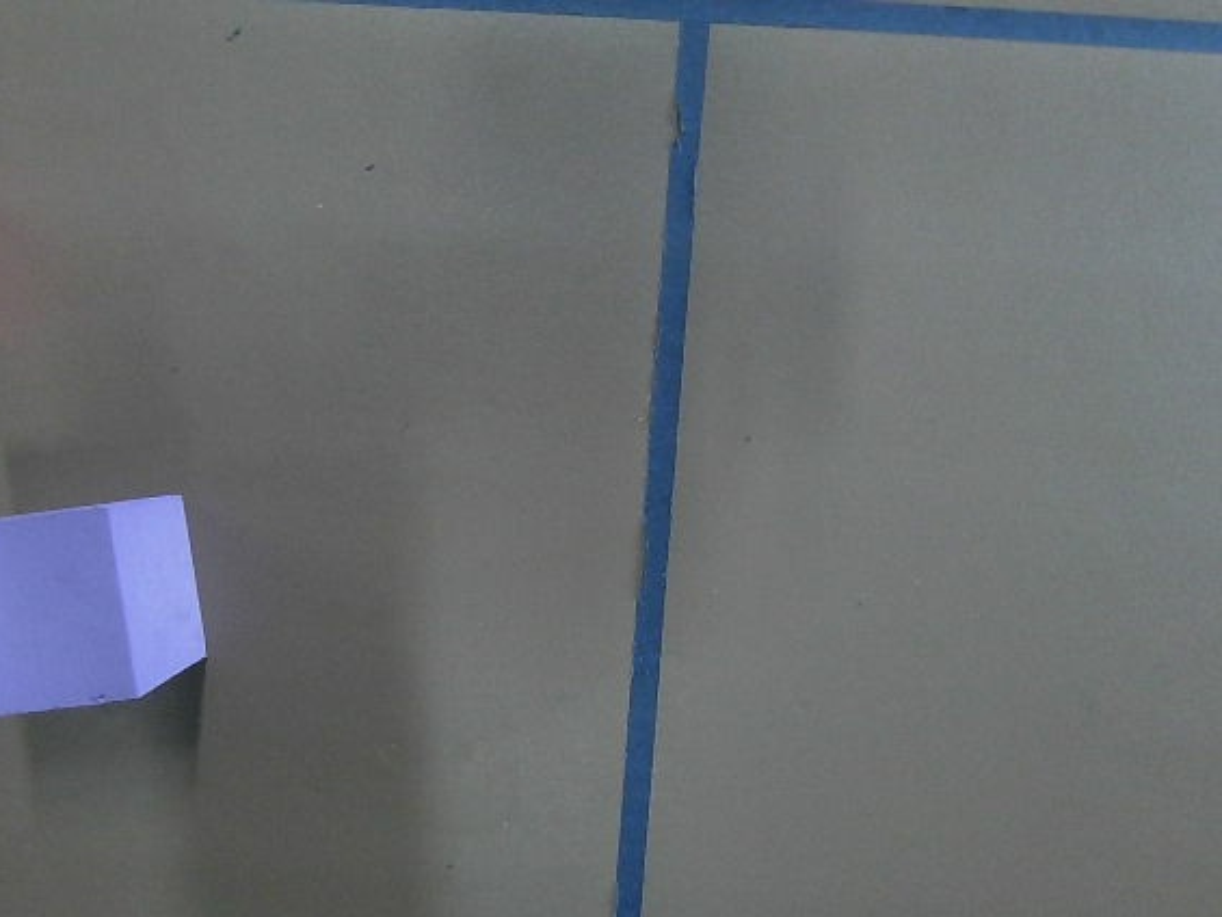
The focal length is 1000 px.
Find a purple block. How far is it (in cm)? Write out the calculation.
Pixel: (52, 606)
Edge pixels: (50, 512), (78, 709)
Size in the image = √((78 - 50)² + (709 - 512)²) = 199 px
Actual size ≈ 6.0 cm
Distance from the camera = focal length · actual size / size in the image = 1000 · 6.0 / 199 = 30.2 cm
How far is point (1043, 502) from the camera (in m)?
0.355
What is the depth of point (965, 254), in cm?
34.7
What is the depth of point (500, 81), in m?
0.345
